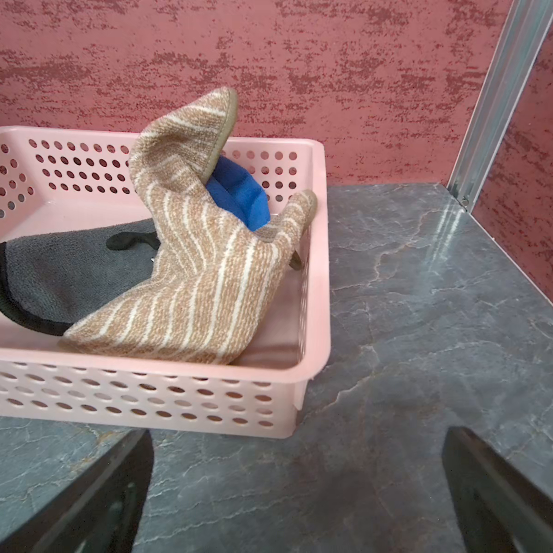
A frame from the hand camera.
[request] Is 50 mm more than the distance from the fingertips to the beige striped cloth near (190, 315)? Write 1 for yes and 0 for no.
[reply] 0
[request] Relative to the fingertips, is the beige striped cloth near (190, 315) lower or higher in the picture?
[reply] higher
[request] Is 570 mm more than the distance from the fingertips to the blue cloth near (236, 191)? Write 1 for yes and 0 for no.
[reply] 1
